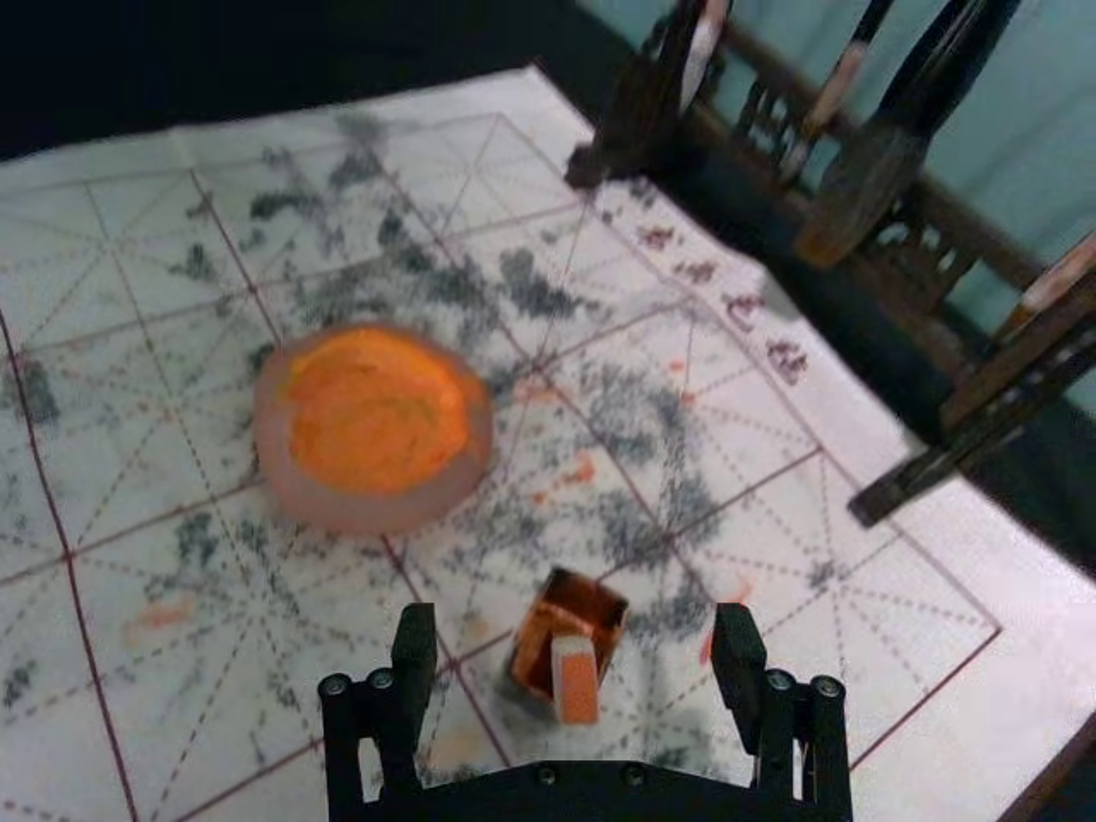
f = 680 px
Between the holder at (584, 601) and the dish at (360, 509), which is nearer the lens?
the holder
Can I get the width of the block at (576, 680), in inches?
~0.5 in
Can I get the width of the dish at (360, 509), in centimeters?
~9.2 cm
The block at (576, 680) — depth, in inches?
~6.5 in
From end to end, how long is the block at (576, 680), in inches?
~0.9 in
